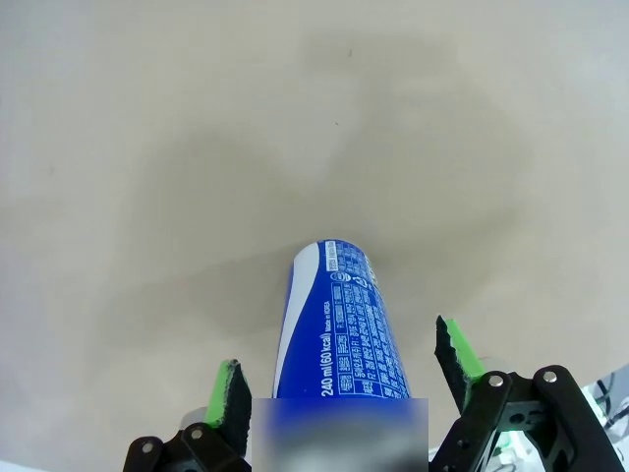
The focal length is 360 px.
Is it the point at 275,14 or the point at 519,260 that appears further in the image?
the point at 519,260

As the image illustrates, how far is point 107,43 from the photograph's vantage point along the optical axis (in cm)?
16.3

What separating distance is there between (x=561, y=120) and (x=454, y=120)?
3.08 inches

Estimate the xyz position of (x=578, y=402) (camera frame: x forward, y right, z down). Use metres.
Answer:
(0.071, 0.071, 0.044)

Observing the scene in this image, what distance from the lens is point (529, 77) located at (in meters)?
0.171

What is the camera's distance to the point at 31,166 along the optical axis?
0.622 ft

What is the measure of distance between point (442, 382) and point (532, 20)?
0.267 metres

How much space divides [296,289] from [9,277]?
26.0 centimetres

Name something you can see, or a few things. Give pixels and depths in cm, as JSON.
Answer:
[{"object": "can", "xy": [339, 325], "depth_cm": 11.8}]

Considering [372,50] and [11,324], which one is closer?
[372,50]

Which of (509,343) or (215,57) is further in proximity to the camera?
(509,343)

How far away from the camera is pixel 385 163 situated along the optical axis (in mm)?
194

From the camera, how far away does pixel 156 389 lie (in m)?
0.263

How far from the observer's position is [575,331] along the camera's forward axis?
0.800 ft

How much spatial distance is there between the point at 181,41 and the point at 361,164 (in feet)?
0.404

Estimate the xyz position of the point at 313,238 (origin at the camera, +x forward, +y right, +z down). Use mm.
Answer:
(210, -2, -2)

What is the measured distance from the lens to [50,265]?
219mm

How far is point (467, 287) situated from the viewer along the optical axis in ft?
0.737
